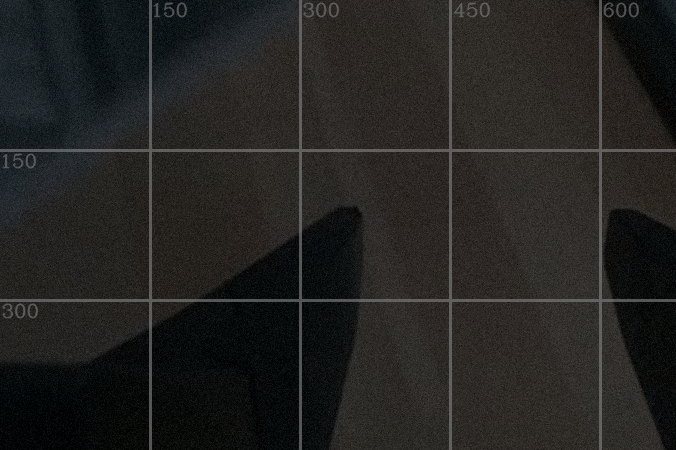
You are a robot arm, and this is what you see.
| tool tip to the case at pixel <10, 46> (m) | 0.245 |
